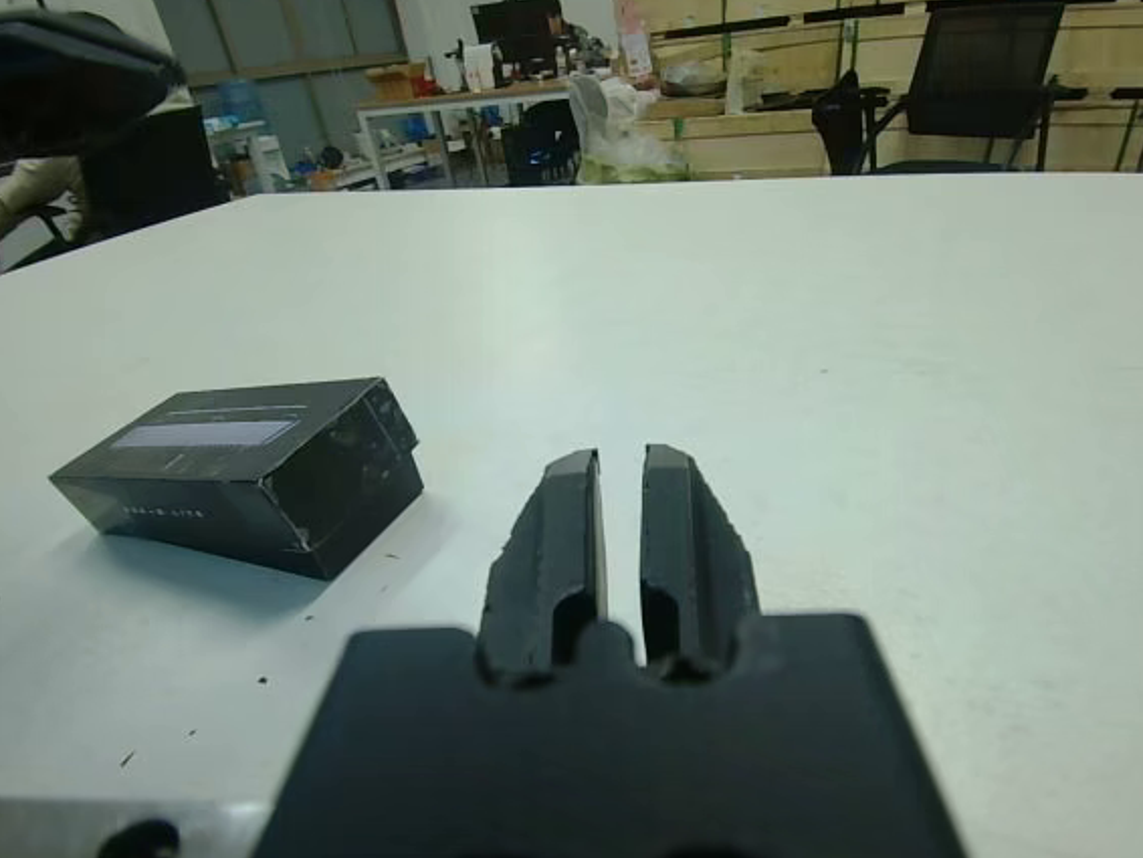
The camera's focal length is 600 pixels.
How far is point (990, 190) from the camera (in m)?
0.465
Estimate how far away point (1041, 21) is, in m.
1.805
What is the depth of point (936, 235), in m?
0.391
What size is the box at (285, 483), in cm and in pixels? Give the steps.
Real size: about 12.5 cm
Edge pixels: (69, 500), (417, 473)
Apparent size = sqrt((417 - 69)^2 + (500 - 473)^2) = 349 px
